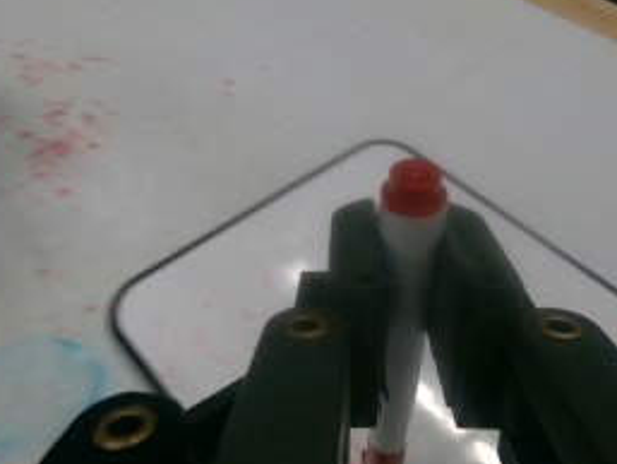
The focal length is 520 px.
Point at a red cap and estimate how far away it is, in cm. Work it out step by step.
Pixel: (414, 195)
Opposite edges: (414, 159), (414, 215)
Size in pixels = 215 − 159 = 56 px
Physical size ≈ 1.0 cm
Depth = focal length × physical size ÷ size in pixels = 520 × 1.0 ÷ 56 = 9.3 cm
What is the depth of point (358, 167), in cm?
25.7
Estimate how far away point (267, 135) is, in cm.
27.2
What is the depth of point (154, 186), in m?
0.244
